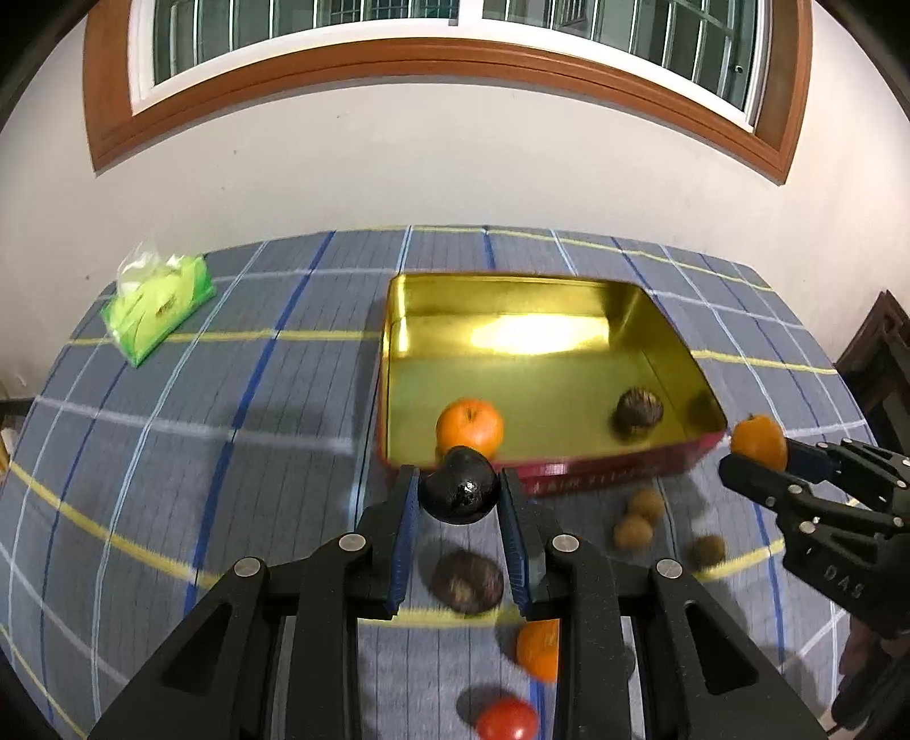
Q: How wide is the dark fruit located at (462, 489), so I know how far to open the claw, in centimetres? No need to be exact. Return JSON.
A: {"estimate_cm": 2}
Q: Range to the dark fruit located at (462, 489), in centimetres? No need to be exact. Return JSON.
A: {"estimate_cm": 11}
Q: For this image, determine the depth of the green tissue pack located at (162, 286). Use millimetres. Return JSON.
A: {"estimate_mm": 264}
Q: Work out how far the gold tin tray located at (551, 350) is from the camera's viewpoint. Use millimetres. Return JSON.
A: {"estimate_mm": 300}
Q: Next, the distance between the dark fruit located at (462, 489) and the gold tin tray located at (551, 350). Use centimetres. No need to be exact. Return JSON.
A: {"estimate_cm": 22}
